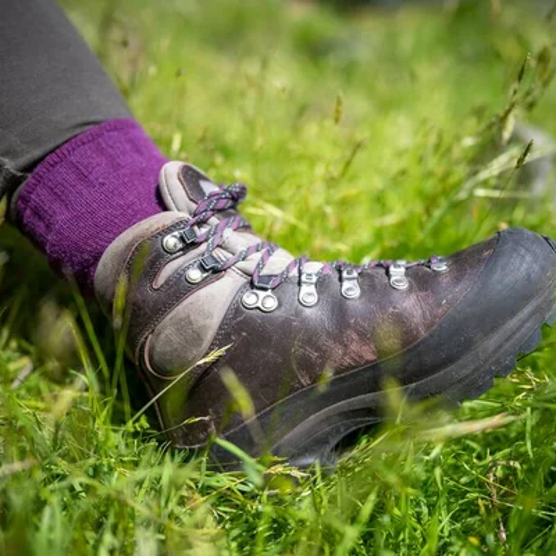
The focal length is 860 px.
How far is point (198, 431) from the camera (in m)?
0.55
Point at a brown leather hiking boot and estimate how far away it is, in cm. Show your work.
Position in the image: (312, 321)
Endpoints: (103, 305), (549, 321)
Size in pixels = √((549 − 103)² + (321 − 305)²) = 446 px
Actual size ≈ 28.6 cm
Distance = focal length × actual size ÷ size in pixels = 860 × 28.6 ÷ 446 = 55.1 cm
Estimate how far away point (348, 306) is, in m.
0.56
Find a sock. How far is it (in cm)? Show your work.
Position in the image: (91, 196)
Endpoints: (43, 252), (143, 131)
Size in pixels = √((143 − 43)² + (252 − 131)²) = 157 px
Actual size ≈ 10.5 cm
Distance = focal length × actual size ÷ size in pixels = 860 × 10.5 ÷ 157 = 57.5 cm
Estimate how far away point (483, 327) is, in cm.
54.8
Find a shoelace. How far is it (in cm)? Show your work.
Position in the image: (264, 248)
Endpoints: (189, 223), (442, 262)
Size in pixels = √((442 − 189)² + (262 − 223)²) = 256 px
Actual size ≈ 17.0 cm
Distance = focal length × actual size ÷ size in pixels = 860 × 17.0 ÷ 256 = 57.1 cm
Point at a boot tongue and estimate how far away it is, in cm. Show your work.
Position in the image: (186, 200)
Endpoints: (163, 168), (277, 273)
Size in pixels = √((277 − 163)² + (273 − 168)²) = 155 px
Actual size ≈ 10.3 cm
Distance = focal length × actual size ÷ size in pixels = 860 × 10.3 ÷ 155 = 57.1 cm
